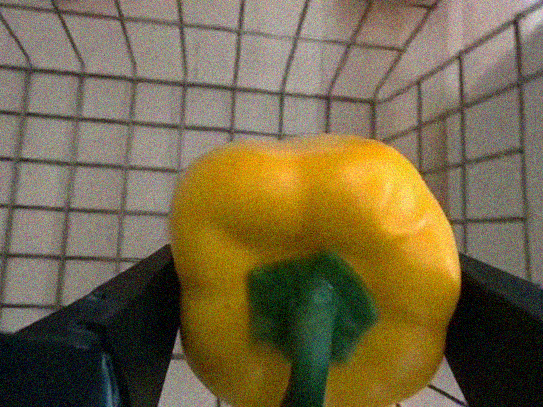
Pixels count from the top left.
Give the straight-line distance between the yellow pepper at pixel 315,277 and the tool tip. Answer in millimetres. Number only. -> 28
